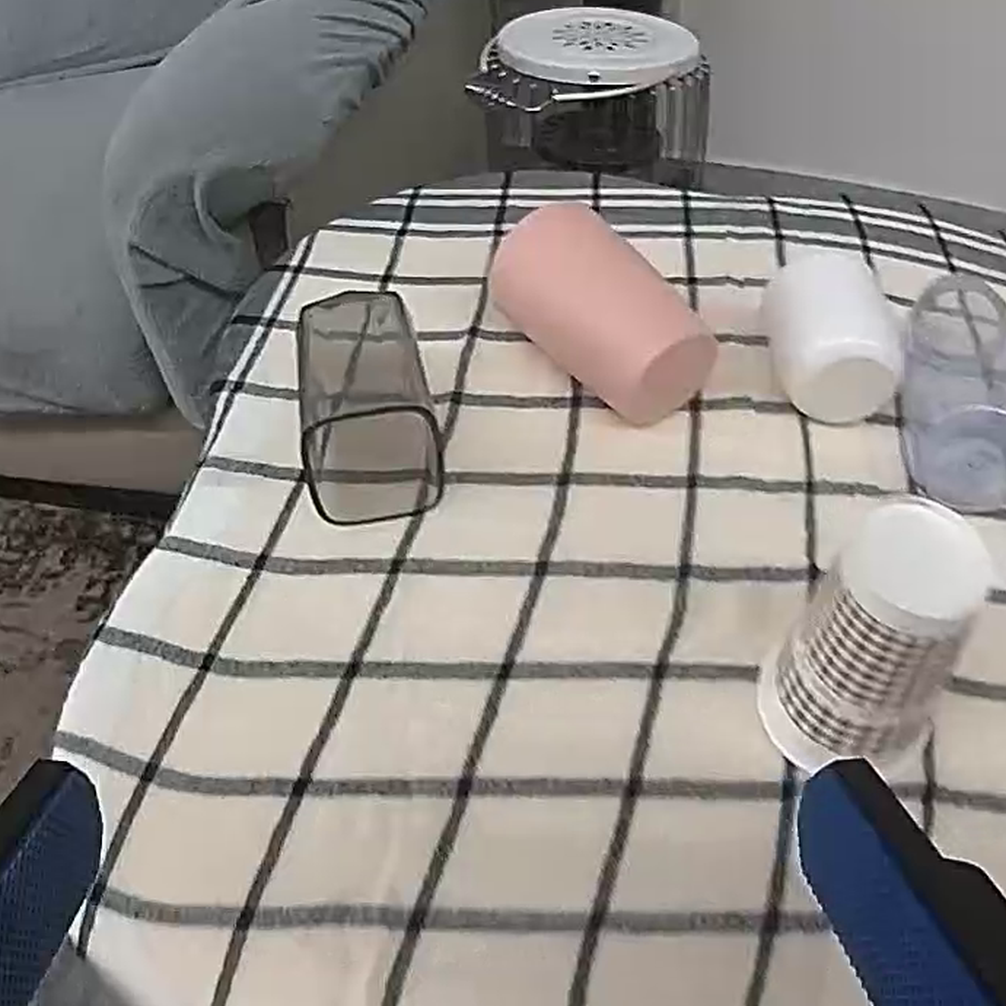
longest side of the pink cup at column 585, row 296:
12.1 cm.
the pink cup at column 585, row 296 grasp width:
6.8 cm.
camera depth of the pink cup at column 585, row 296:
41.4 cm.
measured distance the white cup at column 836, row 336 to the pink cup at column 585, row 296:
12.2 cm.
